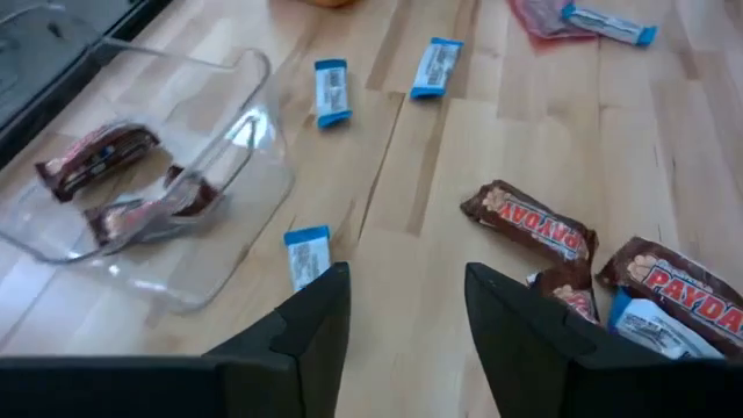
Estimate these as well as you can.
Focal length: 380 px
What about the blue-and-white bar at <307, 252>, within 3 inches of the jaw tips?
No.
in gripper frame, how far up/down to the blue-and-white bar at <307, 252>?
2.4 inches down.
